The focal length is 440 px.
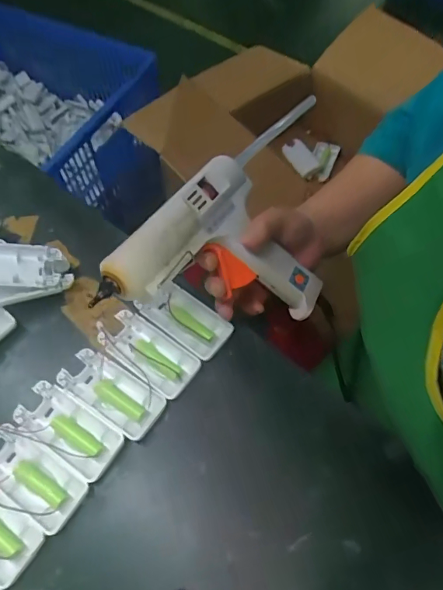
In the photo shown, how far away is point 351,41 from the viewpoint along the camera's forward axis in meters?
0.729

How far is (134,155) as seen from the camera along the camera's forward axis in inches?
46.90

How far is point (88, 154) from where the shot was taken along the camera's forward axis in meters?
1.129

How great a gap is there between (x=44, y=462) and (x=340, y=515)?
245mm

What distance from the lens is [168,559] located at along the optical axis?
339mm

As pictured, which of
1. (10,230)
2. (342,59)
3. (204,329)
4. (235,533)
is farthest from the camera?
(342,59)

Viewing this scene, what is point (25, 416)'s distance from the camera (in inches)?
14.96

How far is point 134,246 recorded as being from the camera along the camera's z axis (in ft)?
1.116

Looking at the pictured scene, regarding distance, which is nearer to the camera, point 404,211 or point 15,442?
point 404,211

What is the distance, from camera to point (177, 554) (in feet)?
1.116

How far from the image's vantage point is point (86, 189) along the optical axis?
1.207 meters

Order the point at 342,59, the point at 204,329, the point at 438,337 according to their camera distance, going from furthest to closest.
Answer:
the point at 342,59
the point at 204,329
the point at 438,337

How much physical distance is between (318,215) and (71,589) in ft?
1.251

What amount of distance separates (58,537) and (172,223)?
10.40 inches

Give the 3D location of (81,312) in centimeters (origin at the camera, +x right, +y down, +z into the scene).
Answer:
(-14.1, 1.7, 44.0)

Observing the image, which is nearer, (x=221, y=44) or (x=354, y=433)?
(x=354, y=433)

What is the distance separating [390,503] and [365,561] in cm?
4.7

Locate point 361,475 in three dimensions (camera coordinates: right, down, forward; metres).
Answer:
(0.114, 0.148, 0.365)

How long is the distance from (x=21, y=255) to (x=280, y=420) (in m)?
0.297

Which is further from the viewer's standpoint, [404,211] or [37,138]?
[37,138]

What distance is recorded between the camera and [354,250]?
0.341m

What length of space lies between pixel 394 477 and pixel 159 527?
0.193m

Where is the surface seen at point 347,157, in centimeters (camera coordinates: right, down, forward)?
(23.2, -25.6, 83.1)
